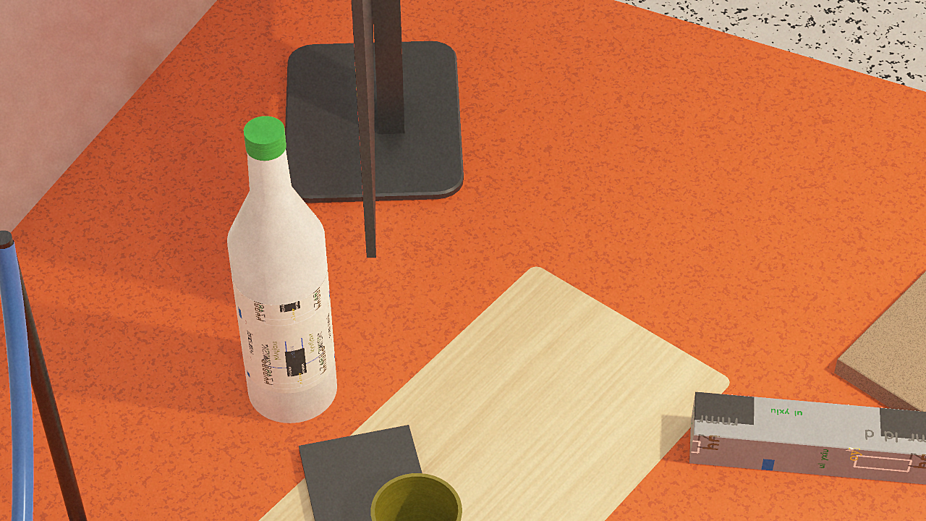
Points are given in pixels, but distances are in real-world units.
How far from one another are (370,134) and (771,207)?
0.438 m

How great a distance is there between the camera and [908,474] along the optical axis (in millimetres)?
1482

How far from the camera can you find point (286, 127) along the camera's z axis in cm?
176.7

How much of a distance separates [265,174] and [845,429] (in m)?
0.514

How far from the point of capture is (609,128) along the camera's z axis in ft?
5.836

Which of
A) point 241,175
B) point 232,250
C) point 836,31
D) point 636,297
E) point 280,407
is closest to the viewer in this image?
point 232,250

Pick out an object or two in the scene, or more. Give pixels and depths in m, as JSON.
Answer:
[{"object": "monitor", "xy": [401, 115], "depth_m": 1.742}]

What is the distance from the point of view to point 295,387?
4.922 feet

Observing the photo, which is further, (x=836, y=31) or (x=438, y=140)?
(x=836, y=31)

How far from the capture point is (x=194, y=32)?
1.877 meters

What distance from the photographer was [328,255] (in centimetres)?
166.5

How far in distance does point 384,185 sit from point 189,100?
236 mm

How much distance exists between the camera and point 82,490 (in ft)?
4.879

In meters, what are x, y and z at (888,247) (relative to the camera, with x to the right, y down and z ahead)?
(0.389, -0.012, 1.670)

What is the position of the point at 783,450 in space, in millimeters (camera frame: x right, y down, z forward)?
(259, 154, 1477)

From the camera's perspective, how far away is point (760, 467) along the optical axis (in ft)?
4.911

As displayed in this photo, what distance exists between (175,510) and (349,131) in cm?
45.2
